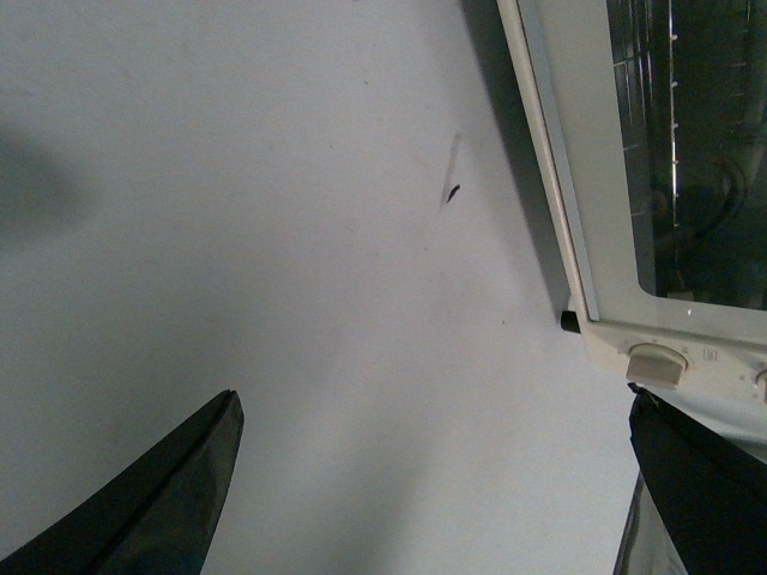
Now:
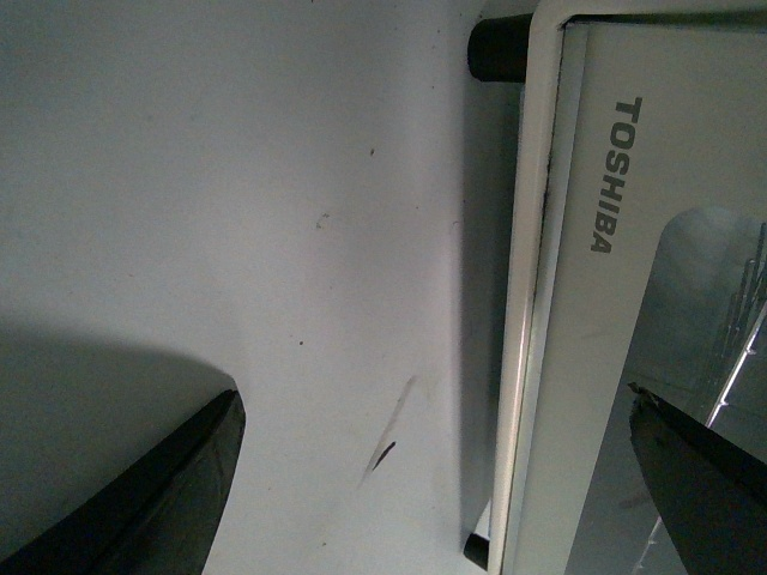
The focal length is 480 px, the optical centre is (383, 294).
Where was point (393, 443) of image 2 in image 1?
[458, 186]
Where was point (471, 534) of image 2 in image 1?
[564, 311]
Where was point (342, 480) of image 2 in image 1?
[425, 202]
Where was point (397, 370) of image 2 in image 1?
[443, 123]
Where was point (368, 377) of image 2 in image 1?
[421, 122]
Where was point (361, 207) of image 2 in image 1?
out of view
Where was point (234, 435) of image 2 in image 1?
on the gripper
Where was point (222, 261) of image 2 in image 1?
[306, 18]
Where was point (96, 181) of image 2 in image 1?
out of view
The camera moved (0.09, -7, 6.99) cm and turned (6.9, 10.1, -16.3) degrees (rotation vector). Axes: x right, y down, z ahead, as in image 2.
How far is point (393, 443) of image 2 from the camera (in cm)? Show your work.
In image 1: (458, 186)
Lens distortion: small
Corrected for the turn = (458, 186) rotated by (-6.9, -10.1, 16.3) degrees = (392, 259)
Shift in y = 259 - 443 = -184 px
Pixels from centre = 259 - 294 = -35 px
Depth = (focal length × move down - pixels from centre × move ahead) / shift = (480 × (-7) - (-35) × 6.99) / (-184) = (-3360 - (-244.65)) / (-184) = -3115.35 / (-184) = 16.9 cm
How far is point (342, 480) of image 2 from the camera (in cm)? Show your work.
In image 1: (425, 202)
Lens distortion: small
Corrected for the turn = (425, 202) rotated by (-6.9, -10.1, 16.3) degrees = (357, 264)
Shift in y = 264 - 480 = -216 px
Pixels from centre = 264 - 294 = -30 px
Depth = (focal length × move down - pixels from centre × move ahead) / shift = (480 × (-7) - (-30) × 6.99) / (-216) = (-3360 - (-209.7)) / (-216) = -3150.3 / (-216) = 14.6 cm
